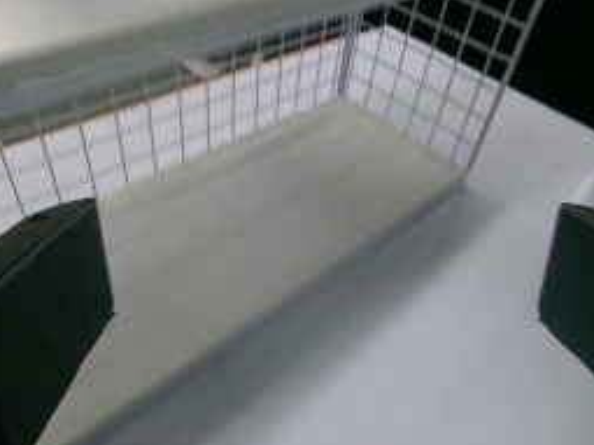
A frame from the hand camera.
Say which is nearer to the lens: pixel (x=355, y=257) or pixel (x=446, y=408).
Pixel (x=446, y=408).
Estimate the distance from the camera to pixel (x=441, y=194). Report lengths in centimetres. Round it.
Roughly 42 cm.
Is distance camera to pixel (x=54, y=355) smaller than 15 cm?
Yes.
Estimate how far from the lens pixel (x=269, y=78) is. Report lengths in centimetres. Round it.
Roughly 53 cm.
What's the as-the-crow-flies distance from pixel (x=355, y=257) to pixel (x=441, y=194), in centimetres? Round it.
Roughly 11 cm.
What's nearer the camera in this picture, pixel (x=75, y=66) or pixel (x=455, y=343)?
Pixel (x=75, y=66).
Distance, pixel (x=446, y=408) to pixel (x=455, y=343), in centimetres? Round it.
Roughly 5 cm.
